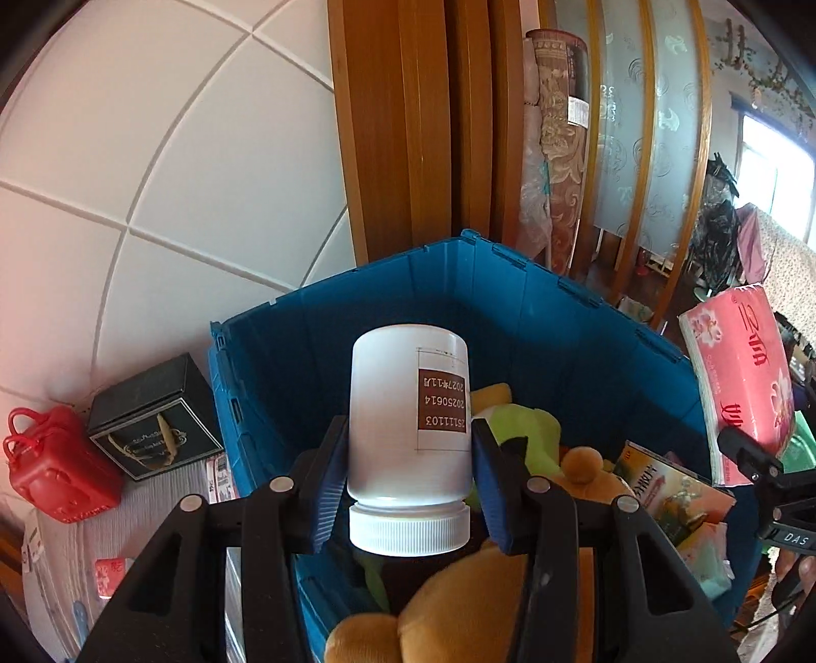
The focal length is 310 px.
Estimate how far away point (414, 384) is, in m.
0.104
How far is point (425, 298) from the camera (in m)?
0.466
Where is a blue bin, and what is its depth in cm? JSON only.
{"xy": [510, 316], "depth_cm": 42.3}
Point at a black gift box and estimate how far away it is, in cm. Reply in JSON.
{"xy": [153, 418], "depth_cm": 38.8}
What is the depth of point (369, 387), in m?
0.107
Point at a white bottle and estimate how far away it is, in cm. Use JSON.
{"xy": [408, 418], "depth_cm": 9.9}
